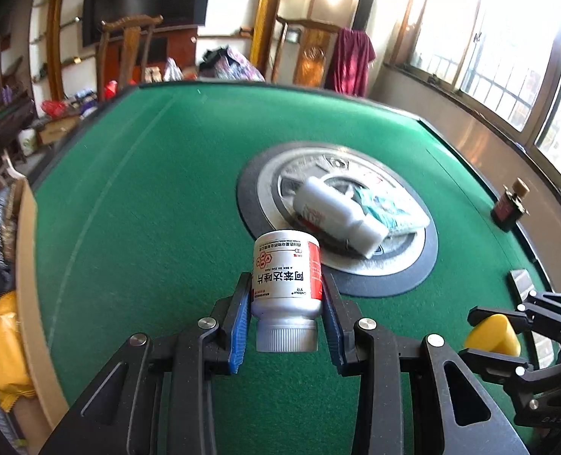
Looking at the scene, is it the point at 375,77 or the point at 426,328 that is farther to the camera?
the point at 375,77

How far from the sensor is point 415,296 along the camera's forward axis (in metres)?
0.17

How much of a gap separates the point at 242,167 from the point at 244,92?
30.5cm

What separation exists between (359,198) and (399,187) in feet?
0.35

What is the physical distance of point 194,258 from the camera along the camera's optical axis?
0.548 feet

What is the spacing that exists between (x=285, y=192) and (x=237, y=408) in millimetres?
193

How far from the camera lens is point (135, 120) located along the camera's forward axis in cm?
31.0

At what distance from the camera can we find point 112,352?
0.11 metres

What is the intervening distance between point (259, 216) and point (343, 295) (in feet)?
0.32

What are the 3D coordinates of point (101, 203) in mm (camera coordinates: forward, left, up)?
(185, 182, 24)

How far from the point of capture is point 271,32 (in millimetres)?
1460

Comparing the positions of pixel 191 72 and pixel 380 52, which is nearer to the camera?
pixel 380 52

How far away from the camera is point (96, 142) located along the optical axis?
25.6 cm

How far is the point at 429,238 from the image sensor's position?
0.22 m

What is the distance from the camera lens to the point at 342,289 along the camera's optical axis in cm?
16.9

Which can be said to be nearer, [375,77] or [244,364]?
[244,364]

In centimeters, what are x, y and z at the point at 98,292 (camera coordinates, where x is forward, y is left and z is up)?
(13.0, 13.6, -4.9)
